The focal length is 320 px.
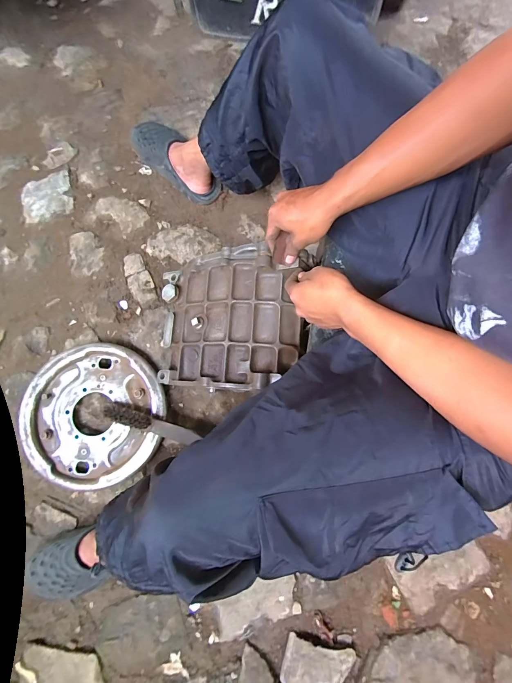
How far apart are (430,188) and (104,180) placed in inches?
31.52

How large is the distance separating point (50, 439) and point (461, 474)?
0.726m

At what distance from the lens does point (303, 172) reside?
1.547ft

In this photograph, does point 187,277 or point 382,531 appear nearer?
point 382,531

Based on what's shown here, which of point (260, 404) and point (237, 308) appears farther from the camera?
point (237, 308)

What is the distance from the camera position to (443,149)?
1.109 ft

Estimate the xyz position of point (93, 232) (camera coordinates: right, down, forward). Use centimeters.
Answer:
(-40.9, -27.3, 80.7)

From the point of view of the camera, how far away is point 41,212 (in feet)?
2.709

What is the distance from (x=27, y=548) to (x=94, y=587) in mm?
173

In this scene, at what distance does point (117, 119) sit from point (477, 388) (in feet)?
3.509

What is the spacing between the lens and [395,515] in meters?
0.291

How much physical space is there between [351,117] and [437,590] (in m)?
0.803

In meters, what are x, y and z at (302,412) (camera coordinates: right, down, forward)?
(0.046, 0.070, 0.317)

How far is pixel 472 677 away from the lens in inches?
22.00

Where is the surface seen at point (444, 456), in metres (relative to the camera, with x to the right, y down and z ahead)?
(0.177, 0.108, 0.302)

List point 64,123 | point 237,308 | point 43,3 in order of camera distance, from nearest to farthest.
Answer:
point 237,308
point 64,123
point 43,3

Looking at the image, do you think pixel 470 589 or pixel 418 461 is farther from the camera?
pixel 470 589

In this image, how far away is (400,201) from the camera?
408mm

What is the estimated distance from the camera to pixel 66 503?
0.666 m

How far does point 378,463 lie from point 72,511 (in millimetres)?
658

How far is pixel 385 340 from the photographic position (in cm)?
35.3

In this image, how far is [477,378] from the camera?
0.288 metres

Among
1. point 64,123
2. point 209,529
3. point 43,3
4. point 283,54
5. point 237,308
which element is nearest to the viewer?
point 209,529
